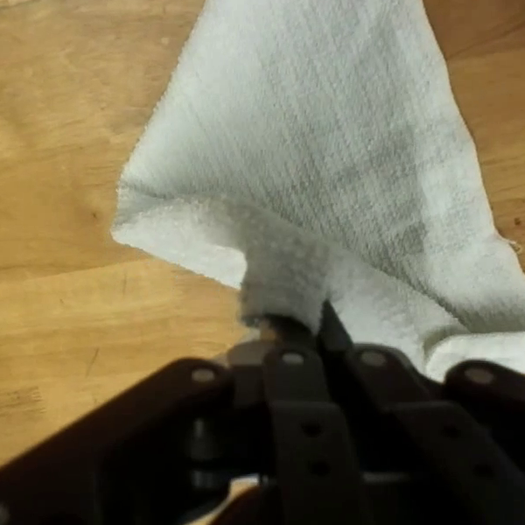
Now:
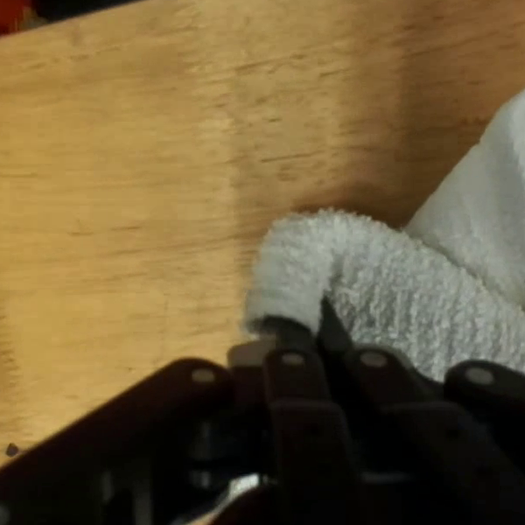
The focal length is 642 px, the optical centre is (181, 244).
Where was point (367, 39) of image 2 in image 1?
out of view
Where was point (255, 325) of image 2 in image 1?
on the gripper
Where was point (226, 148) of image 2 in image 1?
out of view
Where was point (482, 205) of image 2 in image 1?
out of view
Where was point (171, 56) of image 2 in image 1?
out of view
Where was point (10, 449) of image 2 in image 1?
out of view
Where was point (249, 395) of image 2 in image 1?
on the gripper
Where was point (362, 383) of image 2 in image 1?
on the gripper
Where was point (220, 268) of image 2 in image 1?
out of view
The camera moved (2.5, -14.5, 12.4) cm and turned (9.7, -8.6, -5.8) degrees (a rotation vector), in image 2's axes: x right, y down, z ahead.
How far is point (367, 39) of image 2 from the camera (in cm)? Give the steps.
Match in image 1: out of view, so can't triangulate
Depth by eye: about 17.3 cm
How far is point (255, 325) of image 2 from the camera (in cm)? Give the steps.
Match in image 1: it moves with the camera, so can't triangulate
Depth by eye: about 15.9 cm
